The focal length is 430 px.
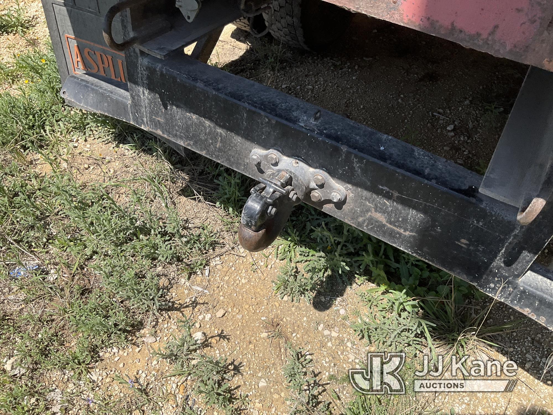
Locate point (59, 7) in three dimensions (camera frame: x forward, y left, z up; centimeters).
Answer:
(205, 102, 95)

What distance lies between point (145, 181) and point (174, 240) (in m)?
0.46

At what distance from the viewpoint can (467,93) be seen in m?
3.02

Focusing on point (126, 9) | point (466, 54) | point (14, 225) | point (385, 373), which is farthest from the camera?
point (466, 54)

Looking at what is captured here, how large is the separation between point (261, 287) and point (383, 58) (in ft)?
6.76

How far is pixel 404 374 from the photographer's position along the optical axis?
188cm

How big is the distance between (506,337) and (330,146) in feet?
4.53

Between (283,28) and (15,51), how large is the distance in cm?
216

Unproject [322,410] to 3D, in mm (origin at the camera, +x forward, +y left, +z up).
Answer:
(1758, -186, -823)

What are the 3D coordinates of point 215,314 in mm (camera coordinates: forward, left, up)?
(2055, 288, -507)

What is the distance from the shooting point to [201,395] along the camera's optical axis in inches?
70.5

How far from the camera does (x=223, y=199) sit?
241 centimetres

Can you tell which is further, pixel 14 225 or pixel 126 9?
pixel 14 225

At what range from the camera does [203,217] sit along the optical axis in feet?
7.89

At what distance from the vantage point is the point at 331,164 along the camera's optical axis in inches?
52.2

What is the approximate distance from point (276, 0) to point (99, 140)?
4.60 ft

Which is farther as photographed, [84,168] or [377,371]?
[84,168]

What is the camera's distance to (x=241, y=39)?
3457 millimetres

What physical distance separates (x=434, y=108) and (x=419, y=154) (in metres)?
1.83

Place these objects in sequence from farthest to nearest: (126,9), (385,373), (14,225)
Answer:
(14,225) > (385,373) > (126,9)

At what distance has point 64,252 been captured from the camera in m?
2.22

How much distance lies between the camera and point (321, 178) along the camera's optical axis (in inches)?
53.2

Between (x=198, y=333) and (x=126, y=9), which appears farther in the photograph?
(x=198, y=333)
